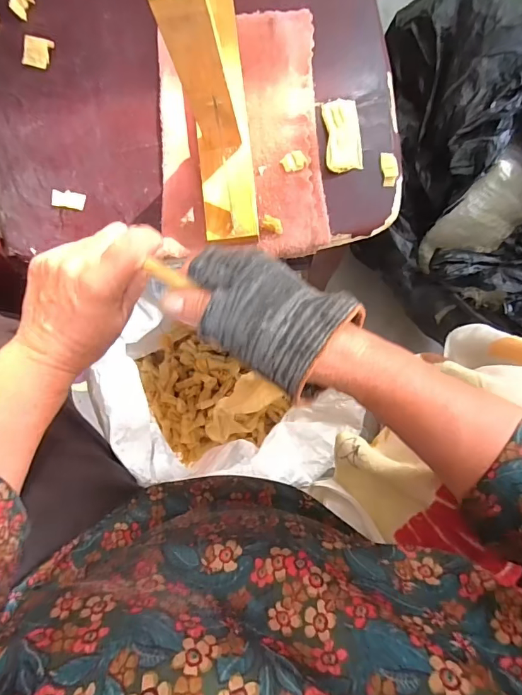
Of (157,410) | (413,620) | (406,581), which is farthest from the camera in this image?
(157,410)

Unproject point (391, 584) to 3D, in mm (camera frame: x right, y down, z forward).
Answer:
(65, 119, 223)

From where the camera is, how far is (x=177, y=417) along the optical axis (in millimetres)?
762

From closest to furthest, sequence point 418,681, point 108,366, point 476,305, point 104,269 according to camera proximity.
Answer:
point 418,681 < point 104,269 < point 108,366 < point 476,305

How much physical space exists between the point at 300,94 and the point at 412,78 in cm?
37.1

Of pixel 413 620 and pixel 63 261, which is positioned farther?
pixel 63 261

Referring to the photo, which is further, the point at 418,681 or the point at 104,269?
the point at 104,269

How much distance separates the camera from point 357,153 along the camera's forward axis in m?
0.412

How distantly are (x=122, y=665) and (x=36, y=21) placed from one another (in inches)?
22.12

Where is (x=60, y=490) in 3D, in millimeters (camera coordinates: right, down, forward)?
(-181, 130, 404)

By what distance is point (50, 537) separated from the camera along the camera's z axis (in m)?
0.391

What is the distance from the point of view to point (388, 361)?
0.256 metres

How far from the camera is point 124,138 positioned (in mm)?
429

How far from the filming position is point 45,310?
31.5cm

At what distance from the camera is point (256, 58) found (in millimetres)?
425

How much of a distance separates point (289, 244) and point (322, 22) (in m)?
0.222

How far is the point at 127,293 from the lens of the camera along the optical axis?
0.325m

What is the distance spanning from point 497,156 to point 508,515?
50.1 centimetres

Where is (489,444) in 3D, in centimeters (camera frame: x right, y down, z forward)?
(13.1, 5.5, 25.5)

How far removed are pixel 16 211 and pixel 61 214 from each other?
4.4 centimetres

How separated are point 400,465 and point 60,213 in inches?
15.24

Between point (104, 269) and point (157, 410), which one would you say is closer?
point (104, 269)

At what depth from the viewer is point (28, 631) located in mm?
191
